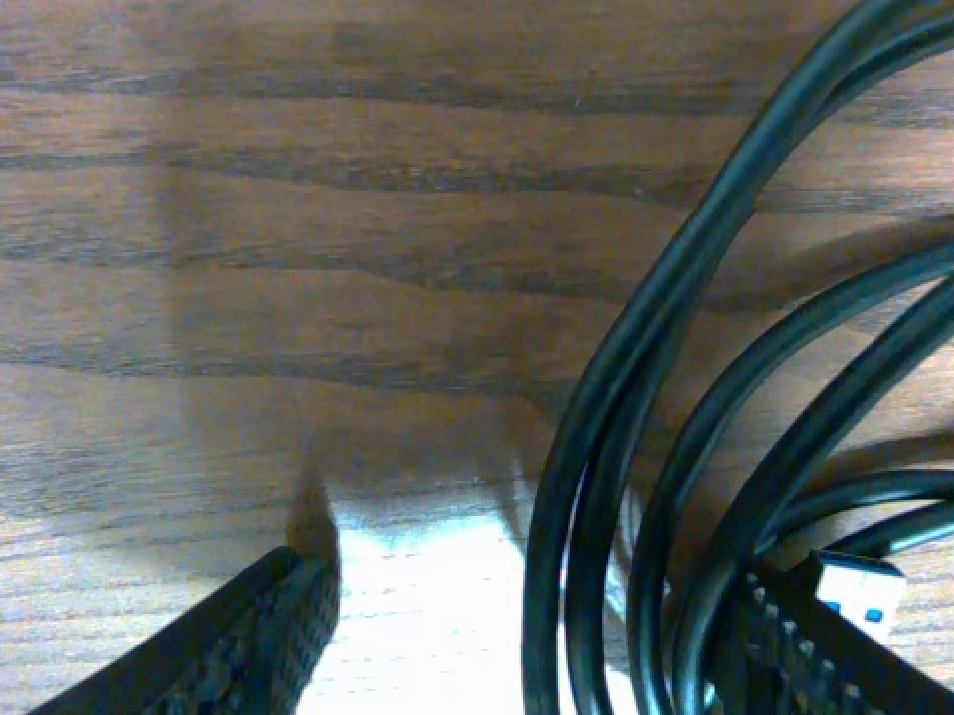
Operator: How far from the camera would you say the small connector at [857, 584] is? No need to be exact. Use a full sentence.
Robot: From where the picture was taken, the small connector at [857, 584] is about 9 cm away.
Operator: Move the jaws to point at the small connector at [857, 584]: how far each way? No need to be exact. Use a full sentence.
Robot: Aiming the tool tip at the small connector at [857, 584] without moving forward requires 5 cm right and 0 cm up.
